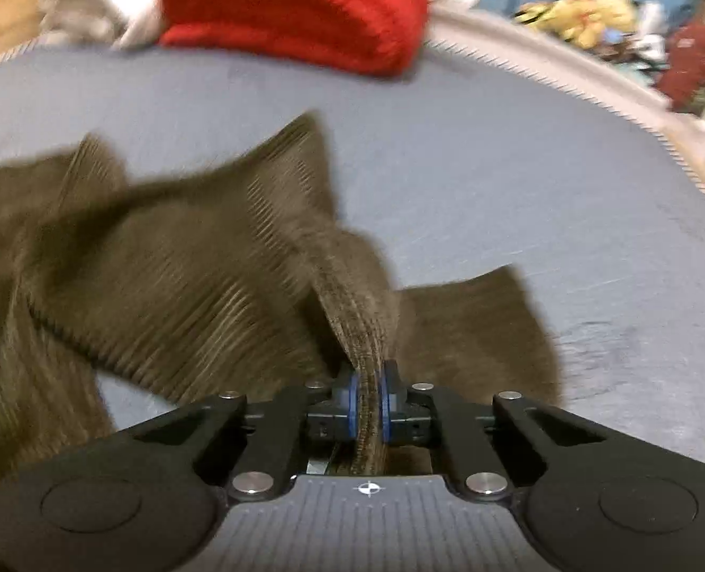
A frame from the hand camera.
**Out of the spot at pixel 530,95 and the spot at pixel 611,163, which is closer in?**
spot at pixel 611,163

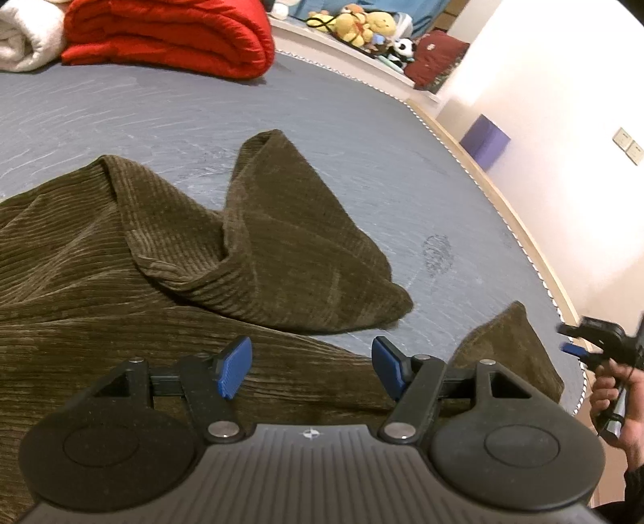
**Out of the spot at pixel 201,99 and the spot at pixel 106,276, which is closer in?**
spot at pixel 106,276

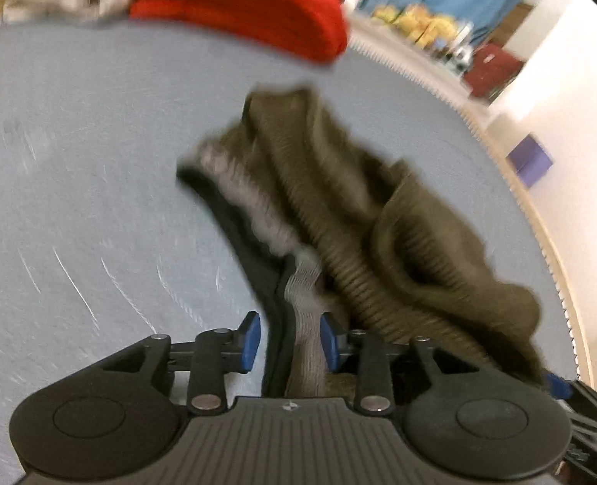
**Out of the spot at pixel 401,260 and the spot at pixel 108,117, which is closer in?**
spot at pixel 401,260

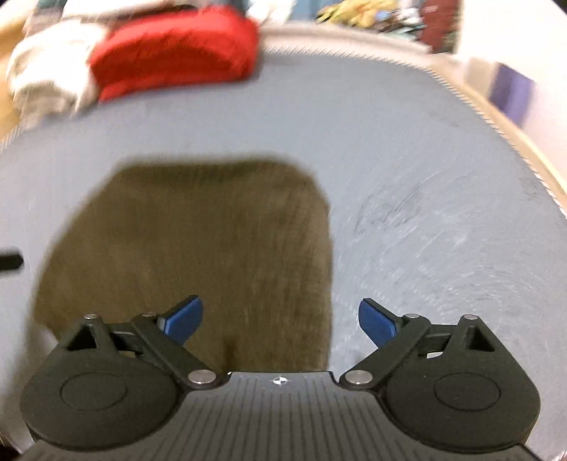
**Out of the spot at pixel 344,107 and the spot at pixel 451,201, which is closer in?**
spot at pixel 451,201

